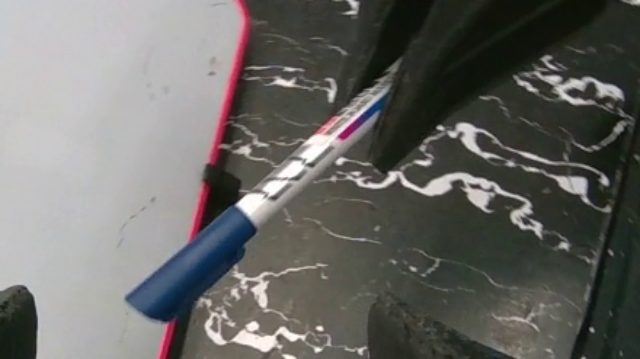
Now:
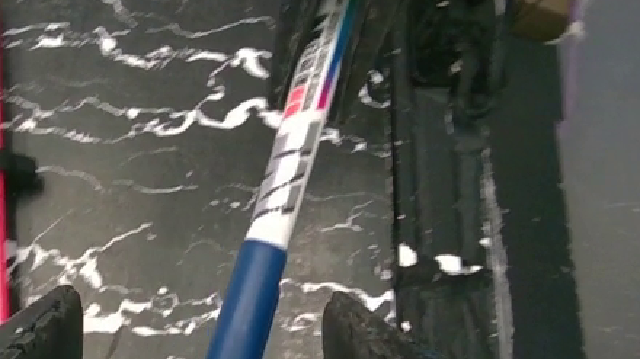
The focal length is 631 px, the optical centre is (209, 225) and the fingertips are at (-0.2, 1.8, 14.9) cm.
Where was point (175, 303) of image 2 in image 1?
[327, 343]
